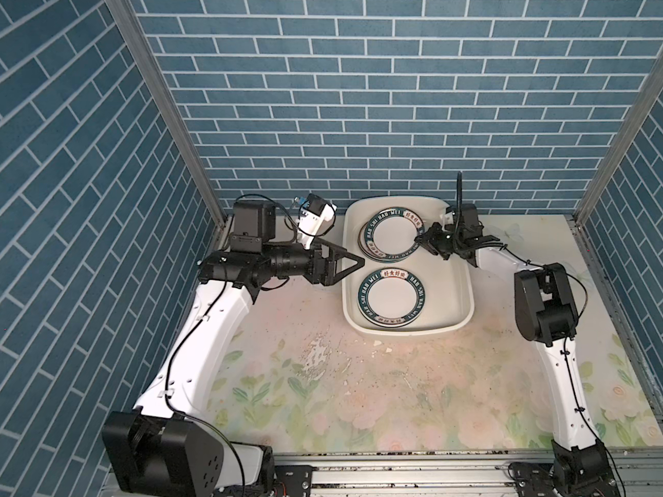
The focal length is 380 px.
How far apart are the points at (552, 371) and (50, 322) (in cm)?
85.8
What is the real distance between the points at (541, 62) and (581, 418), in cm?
77.4
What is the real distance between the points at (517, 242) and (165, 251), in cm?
100.8
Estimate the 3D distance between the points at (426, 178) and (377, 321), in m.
0.467
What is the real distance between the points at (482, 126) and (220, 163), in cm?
75.7
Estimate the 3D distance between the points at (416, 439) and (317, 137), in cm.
80.0
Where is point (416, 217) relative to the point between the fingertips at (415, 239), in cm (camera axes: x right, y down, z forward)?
0.4, -6.4, 2.6
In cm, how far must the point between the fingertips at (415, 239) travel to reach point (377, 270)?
14.9
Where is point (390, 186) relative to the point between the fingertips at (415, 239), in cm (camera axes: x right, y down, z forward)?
-7.5, -16.5, 6.8
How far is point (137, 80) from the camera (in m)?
0.877
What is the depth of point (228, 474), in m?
0.548
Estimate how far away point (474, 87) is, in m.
0.937
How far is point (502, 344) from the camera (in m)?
0.957
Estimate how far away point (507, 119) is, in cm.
100.6
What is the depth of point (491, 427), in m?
0.830
